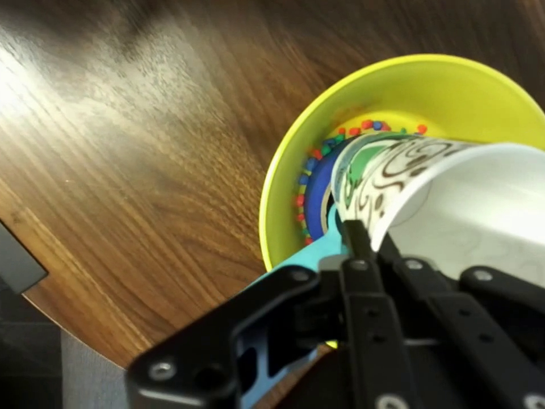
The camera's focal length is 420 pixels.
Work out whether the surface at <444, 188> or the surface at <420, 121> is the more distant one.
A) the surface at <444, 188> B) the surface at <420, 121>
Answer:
B)
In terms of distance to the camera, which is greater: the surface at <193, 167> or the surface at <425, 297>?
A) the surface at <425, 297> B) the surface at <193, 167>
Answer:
B)
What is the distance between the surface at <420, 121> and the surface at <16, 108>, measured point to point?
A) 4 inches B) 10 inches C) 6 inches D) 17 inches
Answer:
B)
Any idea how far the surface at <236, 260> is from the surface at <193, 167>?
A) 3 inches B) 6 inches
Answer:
A)
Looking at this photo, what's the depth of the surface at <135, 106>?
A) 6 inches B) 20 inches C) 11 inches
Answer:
C)
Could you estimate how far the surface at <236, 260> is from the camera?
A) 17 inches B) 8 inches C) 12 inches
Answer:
C)
